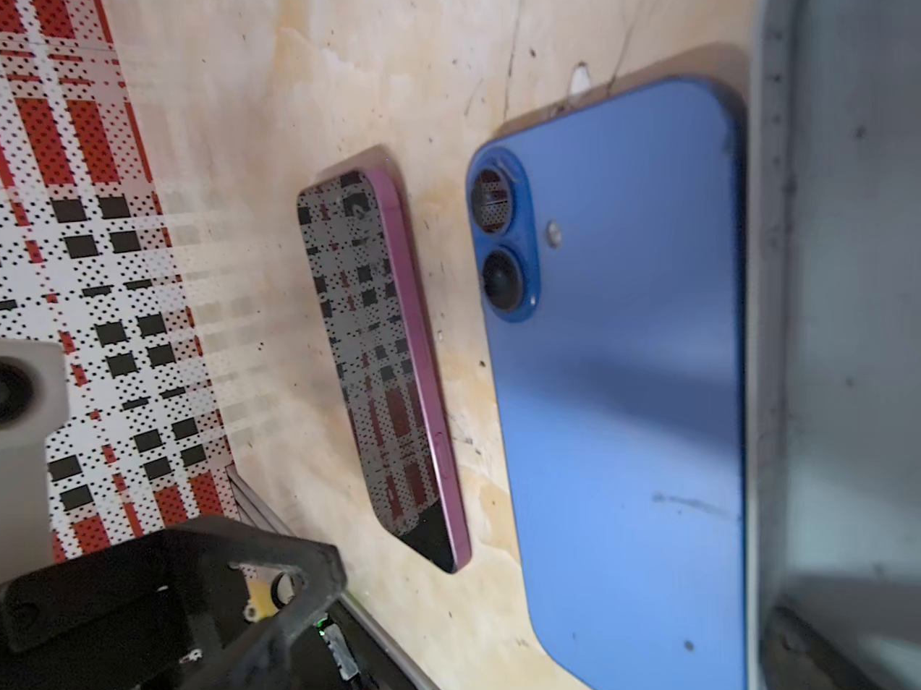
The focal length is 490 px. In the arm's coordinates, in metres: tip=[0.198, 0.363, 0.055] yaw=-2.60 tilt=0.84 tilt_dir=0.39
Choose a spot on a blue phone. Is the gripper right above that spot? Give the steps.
Blue phone: at (619, 412)
Going straight down, the gripper lands at: (631, 549)
Error right in the image ≈ -0.005 m
Error up in the image ≈ 0.033 m
Image right, in the arm's axes = (cos(yaw), sin(yaw)) = (cos(-2.60), sin(-2.60)) = (-0.857, -0.516)
Image up, in the arm's axes = (-sin(yaw), cos(yaw)) = (0.516, -0.857)
Move = error right × image right + error up × image up = -0.005 × (-0.857, -0.516) + 0.033 × (0.516, -0.857) = (0.021, -0.026) m
Goal = tip + move = (0.198, 0.363) + (0.021, -0.026) = (0.219, 0.337) m
Length of the move = √(0.021² + (-0.026)²) = 0.033 m
Lined up (within 0.02 m)? 0.033 ≥ 0.02, so no
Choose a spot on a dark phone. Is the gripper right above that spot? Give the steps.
Dark phone: at (385, 366)
Going straight down, the gripper lands at: (631, 549)
Error right in the image ≈ -0.108 m
Error up in the image ≈ 0.017 m
Image right, in the arm's axes = (cos(yaw), sin(yaw)) = (cos(-2.60), sin(-2.60)) = (-0.857, -0.516)
Image up, in the arm's axes = (-sin(yaw), cos(yaw)) = (0.516, -0.857)
Move = error right × image right + error up × image up = -0.108 × (-0.857, -0.516) + 0.017 × (0.516, -0.857) = (0.101, 0.041) m
Goal = tip + move = (0.198, 0.363) + (0.101, 0.041) = (0.299, 0.404) m
Length of the move = √(0.101² + 0.041²) = 0.109 m
Lined up (within 0.02 m)? 0.109 ≥ 0.02, so no
